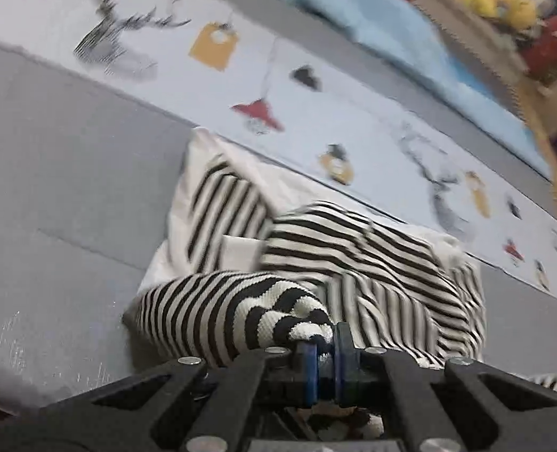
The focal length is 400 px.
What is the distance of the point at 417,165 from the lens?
707 millimetres

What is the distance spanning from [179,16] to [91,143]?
11.99 inches

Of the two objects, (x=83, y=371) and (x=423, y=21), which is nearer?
(x=83, y=371)

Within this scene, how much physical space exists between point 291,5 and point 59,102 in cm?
58.2

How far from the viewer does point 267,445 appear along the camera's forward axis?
6.1 centimetres

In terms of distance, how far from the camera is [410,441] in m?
0.057

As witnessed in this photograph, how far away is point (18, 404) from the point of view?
0.808 feet

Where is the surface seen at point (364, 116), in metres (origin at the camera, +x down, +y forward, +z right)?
(-0.203, 0.694, 0.155)

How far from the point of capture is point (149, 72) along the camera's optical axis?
0.479 meters

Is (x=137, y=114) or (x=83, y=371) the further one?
(x=137, y=114)

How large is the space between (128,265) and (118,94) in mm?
219

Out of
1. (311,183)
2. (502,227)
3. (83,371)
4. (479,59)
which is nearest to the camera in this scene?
(83,371)

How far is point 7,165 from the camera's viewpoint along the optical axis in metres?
0.329

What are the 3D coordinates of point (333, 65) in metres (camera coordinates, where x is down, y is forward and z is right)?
(-0.315, 0.725, 0.101)

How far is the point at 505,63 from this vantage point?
4.583ft

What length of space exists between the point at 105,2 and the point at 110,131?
260mm

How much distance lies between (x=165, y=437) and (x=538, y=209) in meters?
1.199

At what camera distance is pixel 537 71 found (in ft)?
4.506

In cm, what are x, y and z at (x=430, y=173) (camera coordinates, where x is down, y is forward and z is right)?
(-10.3, 71.8, 29.2)

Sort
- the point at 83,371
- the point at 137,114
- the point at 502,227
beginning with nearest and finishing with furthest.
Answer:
the point at 83,371 → the point at 137,114 → the point at 502,227

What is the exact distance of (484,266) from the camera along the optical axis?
66.8 centimetres

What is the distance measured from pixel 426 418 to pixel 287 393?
0.040 metres

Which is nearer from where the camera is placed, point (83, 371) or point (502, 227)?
point (83, 371)
